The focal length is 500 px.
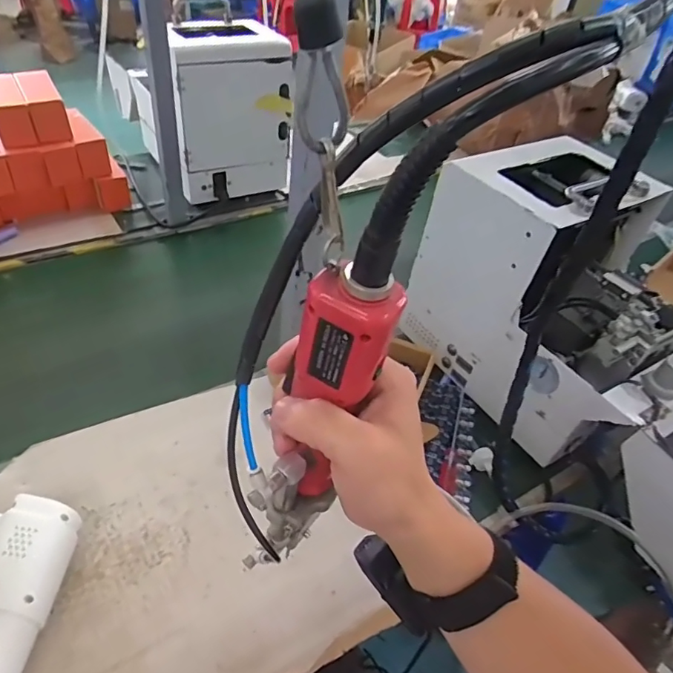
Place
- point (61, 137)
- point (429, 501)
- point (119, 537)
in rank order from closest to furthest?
point (429, 501), point (119, 537), point (61, 137)

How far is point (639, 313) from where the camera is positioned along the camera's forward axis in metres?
0.590

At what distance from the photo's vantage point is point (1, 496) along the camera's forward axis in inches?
19.96

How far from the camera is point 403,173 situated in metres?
0.177

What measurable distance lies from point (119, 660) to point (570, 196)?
0.634 m

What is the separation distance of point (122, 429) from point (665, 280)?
3.645 ft

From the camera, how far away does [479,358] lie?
2.187 feet

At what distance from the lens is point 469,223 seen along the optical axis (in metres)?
0.616

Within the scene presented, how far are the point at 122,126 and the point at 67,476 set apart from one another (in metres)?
0.962

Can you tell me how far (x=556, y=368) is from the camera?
57.3 cm

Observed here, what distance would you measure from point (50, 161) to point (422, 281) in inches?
26.16

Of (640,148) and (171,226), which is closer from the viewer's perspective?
(640,148)

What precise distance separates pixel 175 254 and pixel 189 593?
25.76 inches

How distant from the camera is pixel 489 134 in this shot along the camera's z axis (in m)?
1.184

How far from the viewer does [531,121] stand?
1.136 metres

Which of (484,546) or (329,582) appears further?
(329,582)

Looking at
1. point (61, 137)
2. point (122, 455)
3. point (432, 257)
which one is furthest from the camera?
point (61, 137)

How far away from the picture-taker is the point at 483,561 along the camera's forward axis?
271mm

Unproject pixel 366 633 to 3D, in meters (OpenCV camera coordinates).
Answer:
(0.029, 0.288, 0.462)

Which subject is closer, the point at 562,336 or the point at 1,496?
the point at 1,496

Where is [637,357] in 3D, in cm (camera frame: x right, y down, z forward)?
(33.0, 2.5, 57.1)

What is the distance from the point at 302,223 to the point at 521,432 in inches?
20.81

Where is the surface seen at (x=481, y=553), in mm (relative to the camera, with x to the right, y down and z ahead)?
(81, 122, 274)
